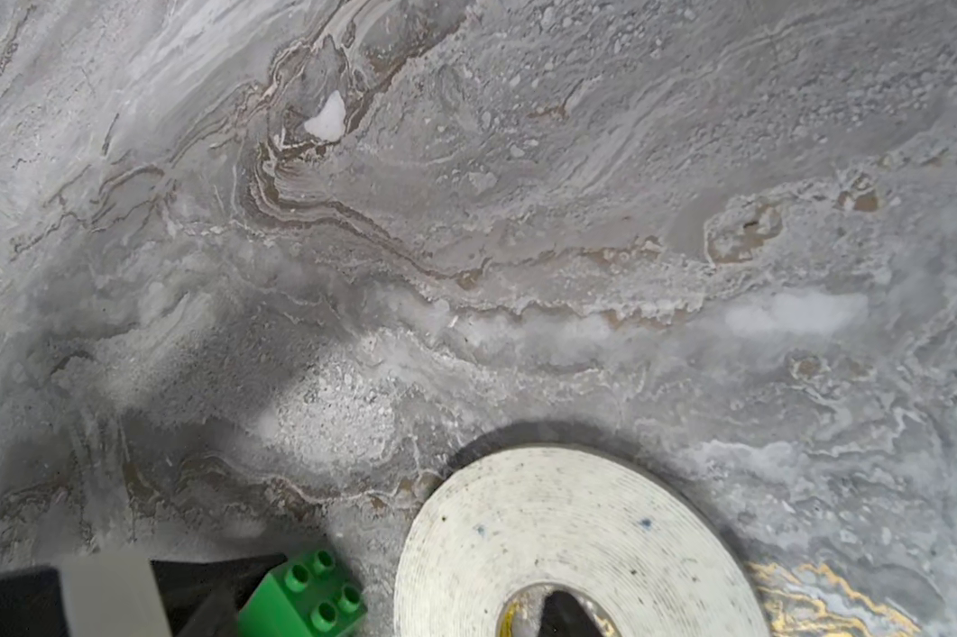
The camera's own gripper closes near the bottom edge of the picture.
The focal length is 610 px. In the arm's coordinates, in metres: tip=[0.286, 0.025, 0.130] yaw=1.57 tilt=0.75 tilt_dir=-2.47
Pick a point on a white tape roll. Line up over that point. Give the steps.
White tape roll: at (547, 514)
Spot straight below the gripper: (571, 492)
Offset right in the image ~ -0.008 m
Offset up in the image ~ -0.007 m
Image right, in the arm's axes = (cos(yaw), sin(yaw)) = (cos(1.57), sin(1.57)) = (0.001, 1.000)
Image up, in the arm's axes = (-sin(yaw), cos(yaw)) = (-1.000, 0.001)
Move = offset right * image right + offset up * image up = -0.008 * (0.001, 1.000) + (-0.007) * (-1.000, 0.001) = (0.007, -0.008) m
New position = tip + move = (0.286, 0.025) + (0.007, -0.008) = (0.293, 0.017) m
Distance to move = sqrt(0.007**2 + (-0.008)**2) = 0.011 m
Lined up to begin with (within 0.02 m)? 0.011 < 0.02, so yes
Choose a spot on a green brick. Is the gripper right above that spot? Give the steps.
Green brick: at (301, 615)
Spot straight below the gripper: (571, 492)
Offset right in the image ~ -0.094 m
Offset up in the image ~ -0.048 m
Image right, in the arm's axes = (cos(yaw), sin(yaw)) = (cos(1.57), sin(1.57)) = (0.001, 1.000)
Image up, in the arm's axes = (-sin(yaw), cos(yaw)) = (-1.000, 0.001)
Move = offset right * image right + offset up * image up = -0.094 * (0.001, 1.000) + (-0.048) * (-1.000, 0.001) = (0.048, -0.094) m
New position = tip + move = (0.286, 0.025) + (0.048, -0.094) = (0.334, -0.069) m
Distance to move = sqrt(0.048**2 + (-0.094)**2) = 0.106 m
Lined up (within 0.02 m)? 0.106 >= 0.02, so no
